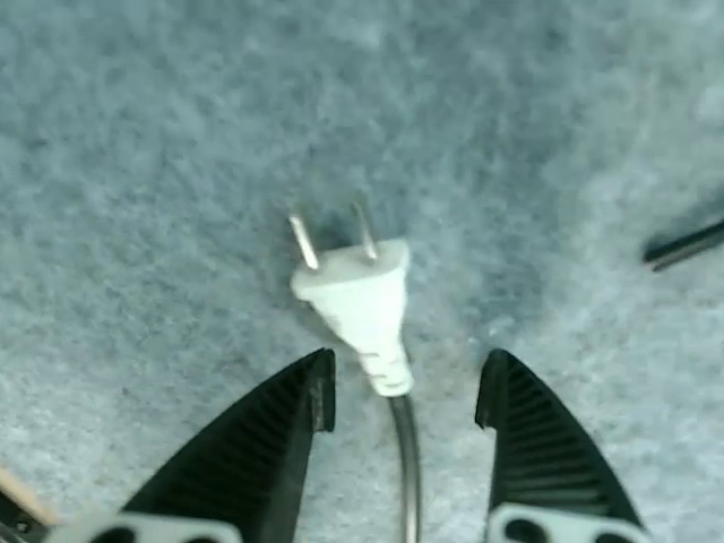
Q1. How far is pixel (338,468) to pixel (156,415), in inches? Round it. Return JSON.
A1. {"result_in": 2}

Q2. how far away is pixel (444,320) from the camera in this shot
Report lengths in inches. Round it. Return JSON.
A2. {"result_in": 5}

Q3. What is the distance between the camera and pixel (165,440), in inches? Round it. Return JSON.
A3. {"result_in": 6}

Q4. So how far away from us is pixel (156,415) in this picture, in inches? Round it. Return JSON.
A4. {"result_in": 5}

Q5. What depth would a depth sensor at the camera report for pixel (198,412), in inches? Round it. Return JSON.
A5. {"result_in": 5}

